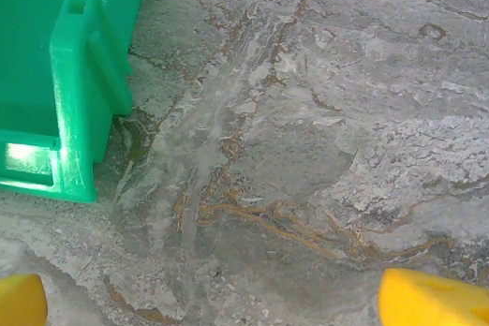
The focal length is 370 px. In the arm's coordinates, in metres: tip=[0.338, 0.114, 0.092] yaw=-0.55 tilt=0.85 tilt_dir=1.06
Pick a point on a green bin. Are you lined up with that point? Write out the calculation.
Green bin: pixel (22, 12)
Spot straight below the gripper: (220, 298)
Error right in the picture ≈ -0.115 m
Error up in the picture ≈ 0.161 m
Picture right, in the arm's axes = (cos(yaw), sin(yaw)) = (cos(-0.55), sin(-0.55)) = (0.853, -0.523)
Picture up, in the arm's axes = (-sin(yaw), cos(yaw)) = (0.523, 0.853)
Move = error right × picture right + error up × picture up = -0.115 × (0.853, -0.523) + 0.161 × (0.523, 0.853) = (-0.014, 0.197) m
Target = tip + move = (0.338, 0.114) + (-0.014, 0.197) = (0.324, 0.311) m
Length of the move = √((-0.014)² + 0.197²) = 0.197 m
Lined up (within 0.02 m)? 0.197 ≥ 0.02, so no
